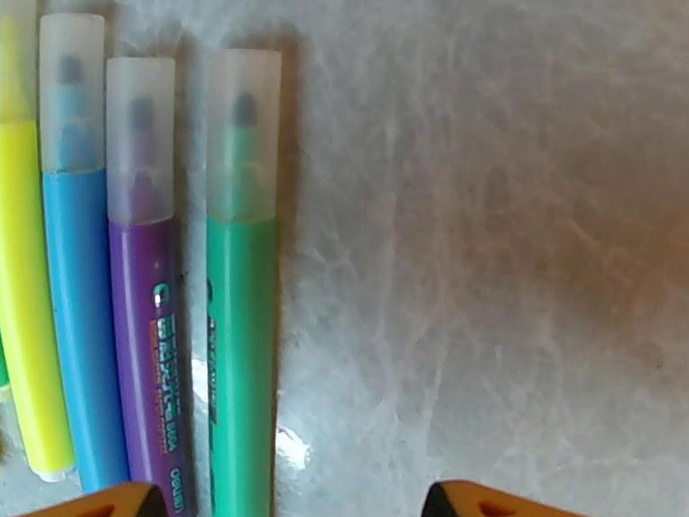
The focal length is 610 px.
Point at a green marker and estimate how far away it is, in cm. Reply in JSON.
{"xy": [243, 78], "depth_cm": 13.2}
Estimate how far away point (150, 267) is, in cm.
13.4
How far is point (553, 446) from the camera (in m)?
0.14
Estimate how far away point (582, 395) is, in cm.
13.6
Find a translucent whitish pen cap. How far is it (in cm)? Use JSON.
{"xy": [70, 40], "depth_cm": 13.3}
